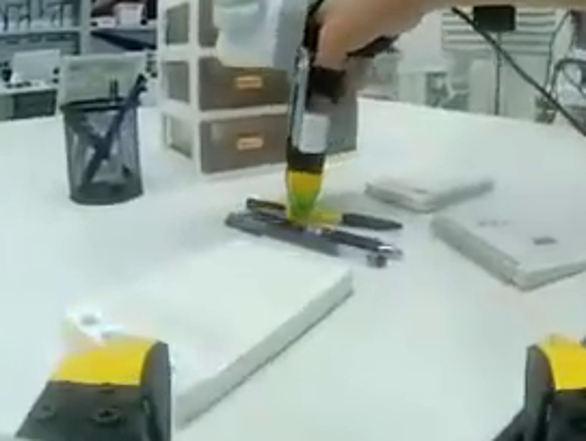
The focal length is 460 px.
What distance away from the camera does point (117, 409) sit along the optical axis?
0.085 m

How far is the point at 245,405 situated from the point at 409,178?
1.233 ft

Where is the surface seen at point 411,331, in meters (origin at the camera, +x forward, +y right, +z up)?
(0.230, 0.060, -0.060)

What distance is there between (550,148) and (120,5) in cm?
524.0

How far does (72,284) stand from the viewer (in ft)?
0.908

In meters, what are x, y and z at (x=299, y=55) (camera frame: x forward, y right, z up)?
(0.319, 0.003, 0.120)

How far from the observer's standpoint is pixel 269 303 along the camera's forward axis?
0.235m

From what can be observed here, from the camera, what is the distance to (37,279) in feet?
0.913

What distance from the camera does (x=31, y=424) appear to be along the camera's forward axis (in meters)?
0.073

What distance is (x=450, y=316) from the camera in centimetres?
23.9

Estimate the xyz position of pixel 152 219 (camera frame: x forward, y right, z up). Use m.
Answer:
(0.394, -0.125, -0.002)

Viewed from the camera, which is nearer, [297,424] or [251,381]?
[297,424]

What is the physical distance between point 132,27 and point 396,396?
5.295 meters

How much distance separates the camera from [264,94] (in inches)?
19.83

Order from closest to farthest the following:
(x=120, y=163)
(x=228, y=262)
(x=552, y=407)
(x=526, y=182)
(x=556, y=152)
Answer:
1. (x=552, y=407)
2. (x=228, y=262)
3. (x=120, y=163)
4. (x=526, y=182)
5. (x=556, y=152)

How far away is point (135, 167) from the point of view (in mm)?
445

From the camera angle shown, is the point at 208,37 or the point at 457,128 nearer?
the point at 208,37

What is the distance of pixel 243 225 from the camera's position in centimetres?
37.1

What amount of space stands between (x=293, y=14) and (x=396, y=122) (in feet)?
2.086

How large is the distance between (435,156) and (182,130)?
33.7 cm

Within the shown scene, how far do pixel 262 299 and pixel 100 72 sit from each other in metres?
2.117

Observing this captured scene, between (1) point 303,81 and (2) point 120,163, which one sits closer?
(1) point 303,81

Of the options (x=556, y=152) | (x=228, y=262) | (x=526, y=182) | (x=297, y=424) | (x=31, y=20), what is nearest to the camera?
(x=297, y=424)
